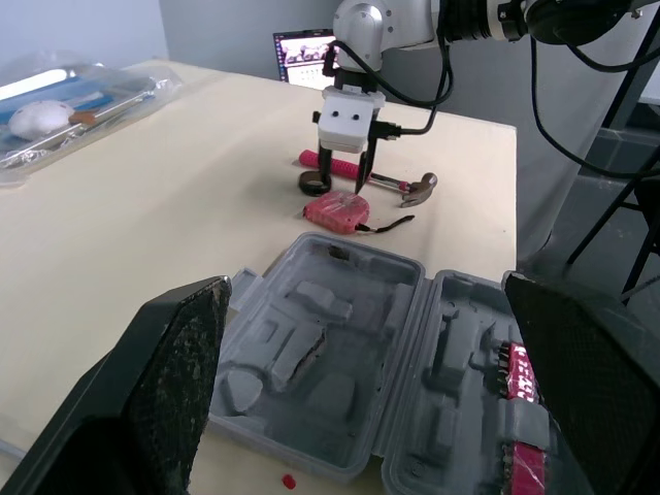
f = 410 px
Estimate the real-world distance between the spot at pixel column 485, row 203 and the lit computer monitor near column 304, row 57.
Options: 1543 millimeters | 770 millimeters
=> 770 millimeters
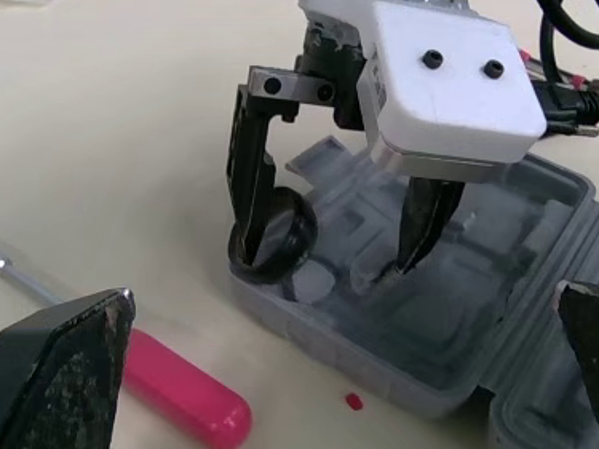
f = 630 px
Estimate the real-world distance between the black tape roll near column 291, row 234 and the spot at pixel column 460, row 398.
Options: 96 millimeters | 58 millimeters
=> 96 millimeters
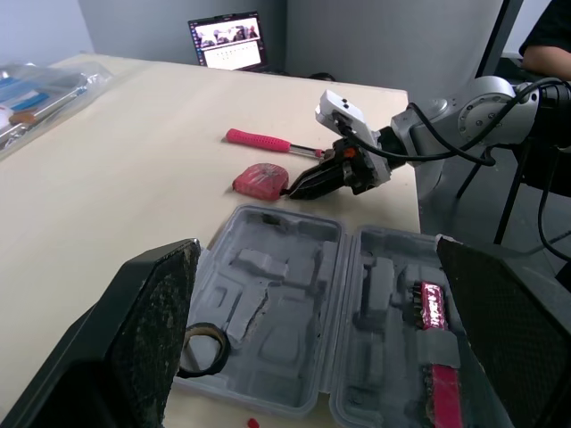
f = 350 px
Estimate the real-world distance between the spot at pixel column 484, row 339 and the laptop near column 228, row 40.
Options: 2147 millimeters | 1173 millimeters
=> 1173 millimeters
